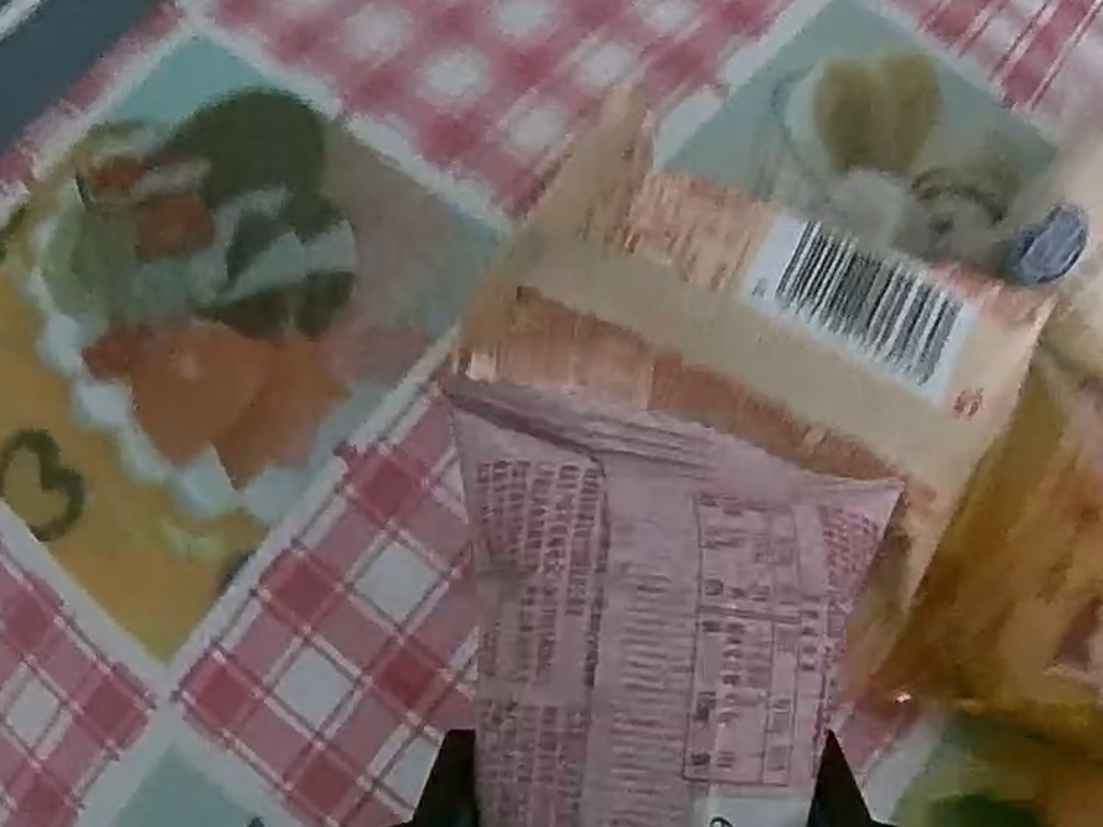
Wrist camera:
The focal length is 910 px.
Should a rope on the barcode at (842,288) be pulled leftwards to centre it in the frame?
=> Yes
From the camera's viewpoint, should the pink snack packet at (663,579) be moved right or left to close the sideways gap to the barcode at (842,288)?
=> Right
